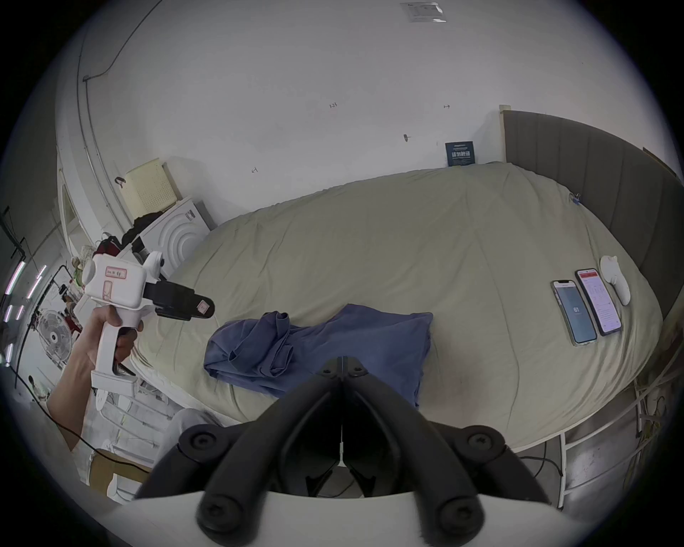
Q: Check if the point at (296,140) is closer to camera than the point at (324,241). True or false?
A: False.
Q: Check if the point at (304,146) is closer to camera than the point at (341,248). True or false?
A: False.
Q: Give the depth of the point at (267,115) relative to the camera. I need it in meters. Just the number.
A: 0.92
